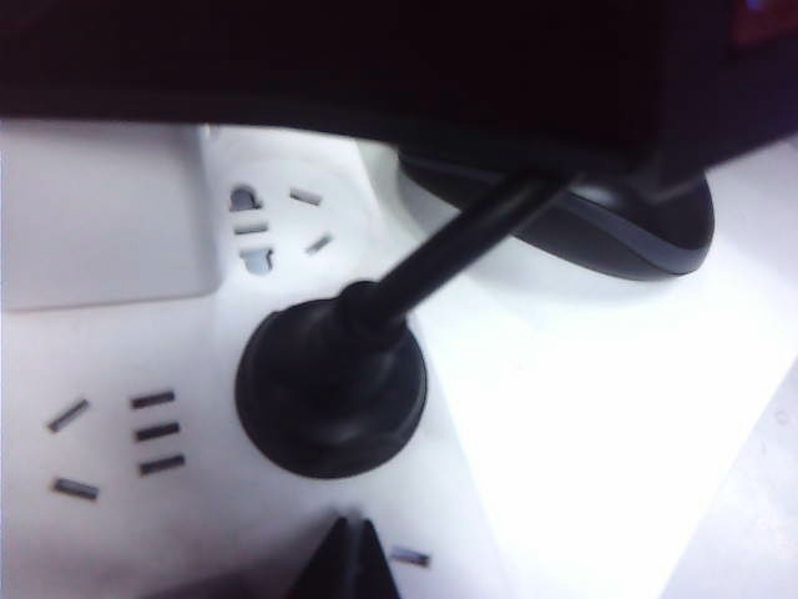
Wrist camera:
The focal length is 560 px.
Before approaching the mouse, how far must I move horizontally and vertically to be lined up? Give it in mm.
68 millimetres right and 17 millimetres up should do it.
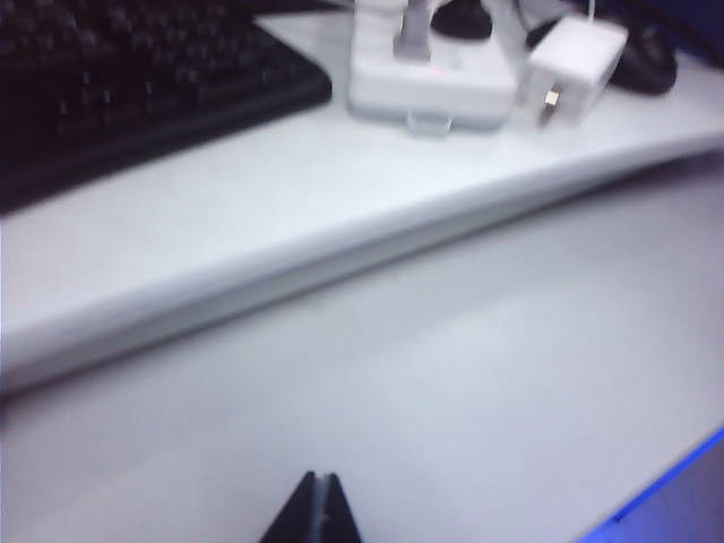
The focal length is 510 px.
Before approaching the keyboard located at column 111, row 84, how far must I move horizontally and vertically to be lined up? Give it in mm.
109 millimetres left and 41 millimetres up should do it.
